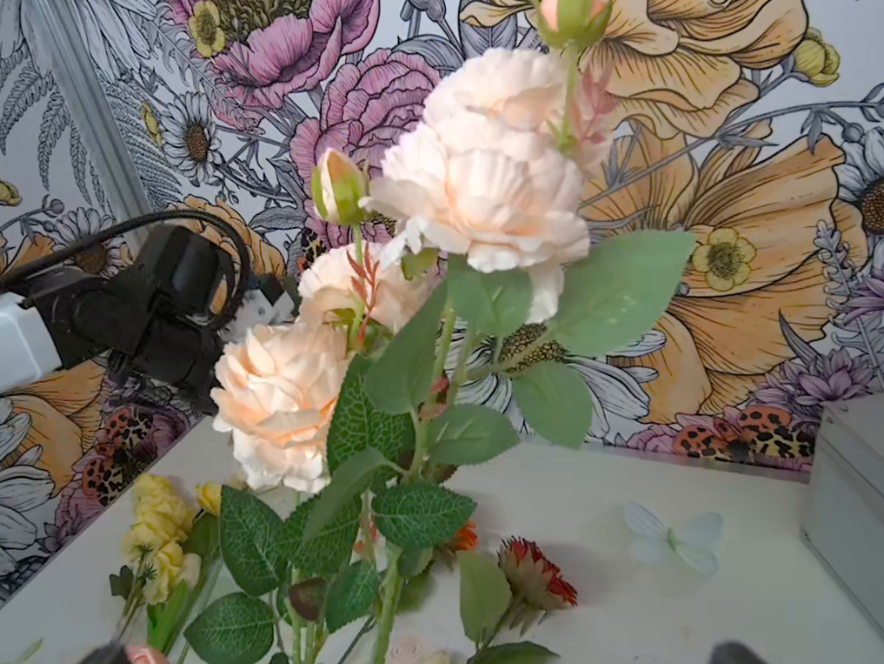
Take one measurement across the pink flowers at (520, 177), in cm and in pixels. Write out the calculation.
Actual size ≈ 5.6 cm
Edges: (420, 120), (578, 210)
Size in the image = sqrt((578 - 420)^2 + (210 - 120)^2) = 182 px
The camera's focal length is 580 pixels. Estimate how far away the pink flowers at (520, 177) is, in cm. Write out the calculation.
Distance = focal length * actual size / size in the image = 580 * 5.6 / 182 = 17.8 cm
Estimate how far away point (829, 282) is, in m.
0.598
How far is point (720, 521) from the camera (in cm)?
63.2
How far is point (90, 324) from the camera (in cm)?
45.4
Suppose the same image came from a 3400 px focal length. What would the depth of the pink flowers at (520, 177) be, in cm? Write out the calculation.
Distance = focal length * actual size / size in the image = 3400 * 5.6 / 182 = 104.6 cm
